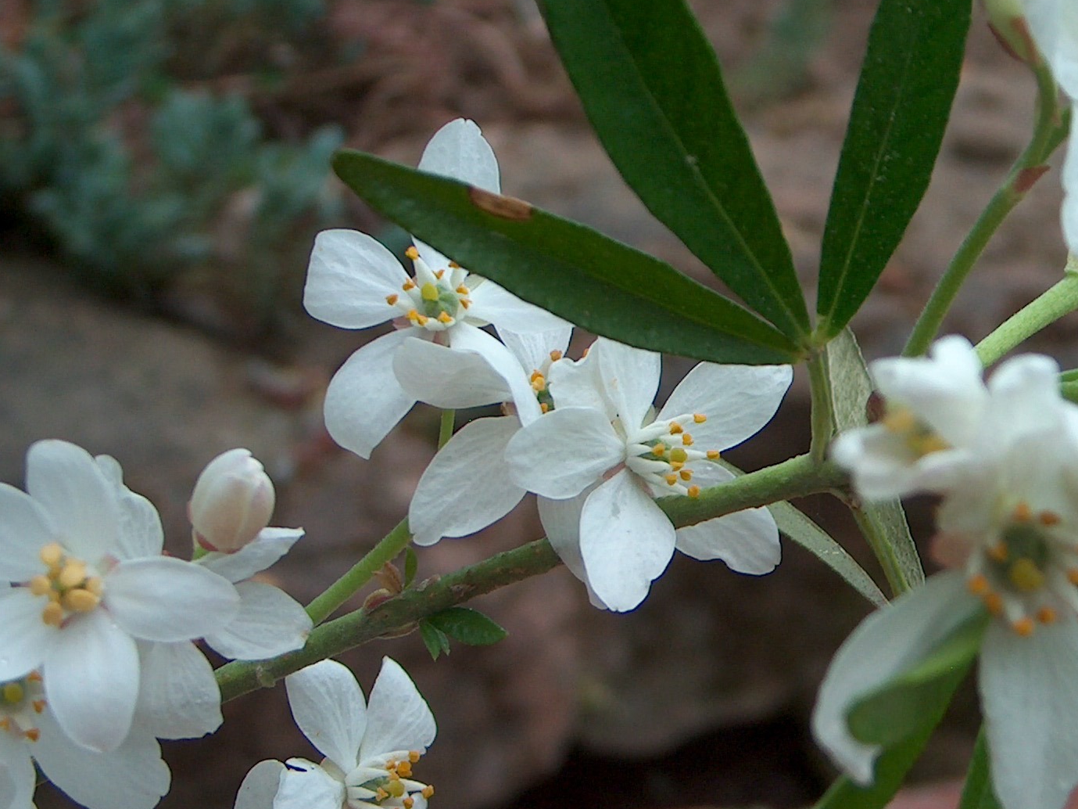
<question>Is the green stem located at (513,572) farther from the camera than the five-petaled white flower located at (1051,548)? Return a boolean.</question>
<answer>True</answer>
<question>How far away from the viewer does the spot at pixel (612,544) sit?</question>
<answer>18.7 centimeters.</answer>
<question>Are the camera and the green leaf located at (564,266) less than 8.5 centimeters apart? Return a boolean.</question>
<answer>False</answer>
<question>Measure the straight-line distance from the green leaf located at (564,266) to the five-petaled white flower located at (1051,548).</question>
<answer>4.5 centimeters.</answer>
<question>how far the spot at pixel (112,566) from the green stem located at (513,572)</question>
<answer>3.2 centimeters.</answer>
